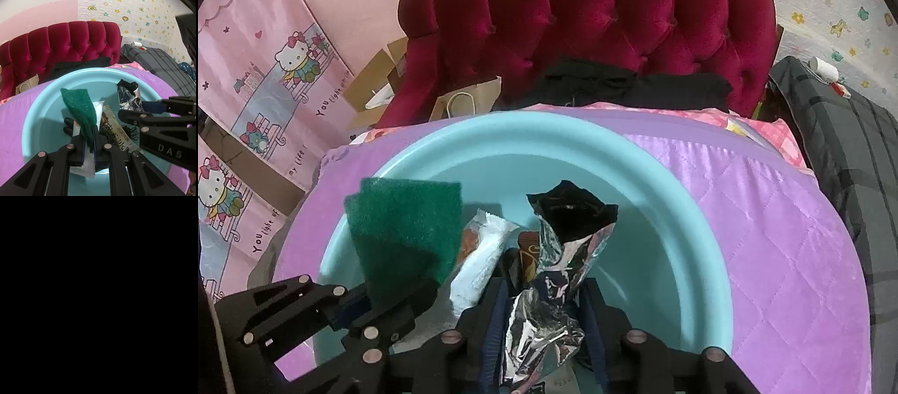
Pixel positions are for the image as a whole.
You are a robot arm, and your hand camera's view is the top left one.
**Question:** I'd like to know which is nearer the camera: the foil bag at (129, 96) or the tan packet at (116, 135).
**Answer:** the foil bag

**Question:** What depth would a depth sensor at the camera report for the light blue basin at (34, 105)?
**Answer:** 126 millimetres

**Question:** Check whether pixel (119, 66) lies at a greater depth than pixel (79, 159).
**Answer:** yes

**Question:** camera to pixel (14, 67) distance pls
**Answer:** 524 millimetres

**Question:** From the camera, how far is pixel (76, 78)?
**Answer:** 185 millimetres

**Question:** Quick one: pixel (48, 158) or pixel (136, 144), which is farther out from the camera?
**Answer:** pixel (136, 144)

